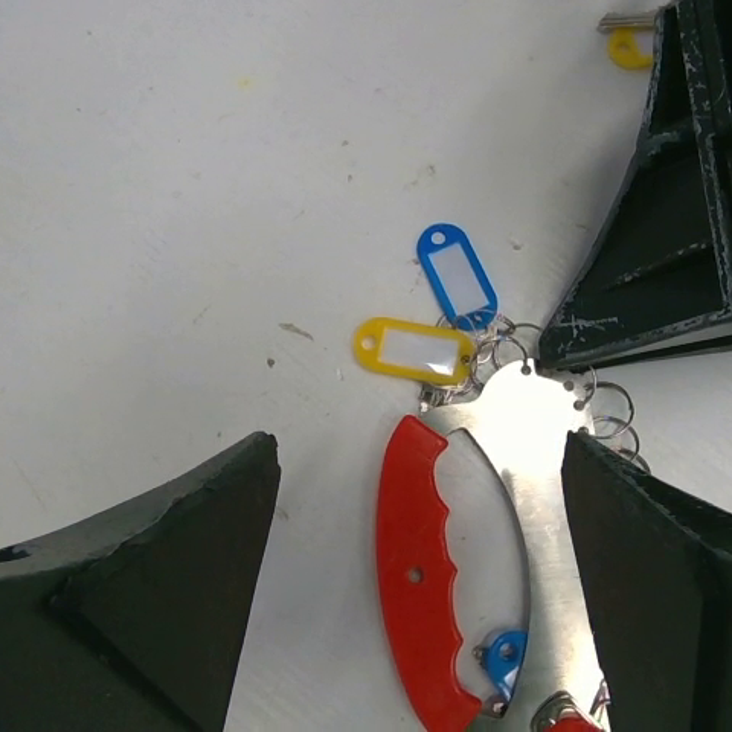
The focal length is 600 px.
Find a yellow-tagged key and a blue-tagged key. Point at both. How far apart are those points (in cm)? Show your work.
Yellow-tagged key: at (392, 346), depth: about 24.1 cm
Blue-tagged key: at (446, 255), depth: about 25.0 cm
Gap in the image plane: about 4.4 cm
Depth gap = 25.0 - 24.1 = 0.9 cm
Distance = sqrt(gap in the image plane^2 + depth gap^2) = sqrt(4.4^2 + 0.9^2) = 4.5 cm
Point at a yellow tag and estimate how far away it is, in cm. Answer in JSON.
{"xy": [626, 52], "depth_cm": 26.5}
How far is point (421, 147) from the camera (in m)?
0.259
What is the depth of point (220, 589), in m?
0.108
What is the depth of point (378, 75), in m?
0.266
